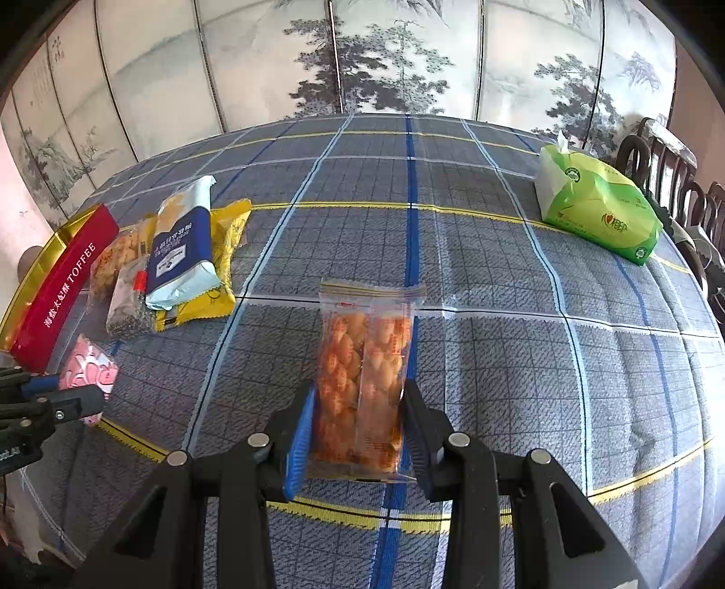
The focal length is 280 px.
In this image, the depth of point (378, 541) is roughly 8.5 cm.
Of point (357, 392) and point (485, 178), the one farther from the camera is point (485, 178).
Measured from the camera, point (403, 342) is 11.7 cm away.
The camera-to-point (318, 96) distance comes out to 72.8 cm.
